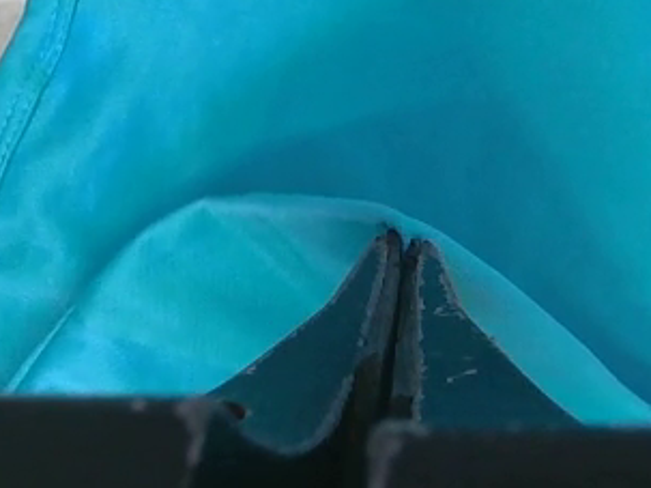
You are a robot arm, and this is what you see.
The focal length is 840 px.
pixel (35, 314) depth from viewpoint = 26.3 cm.
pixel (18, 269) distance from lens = 25.7 cm.
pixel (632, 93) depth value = 25.6 cm.
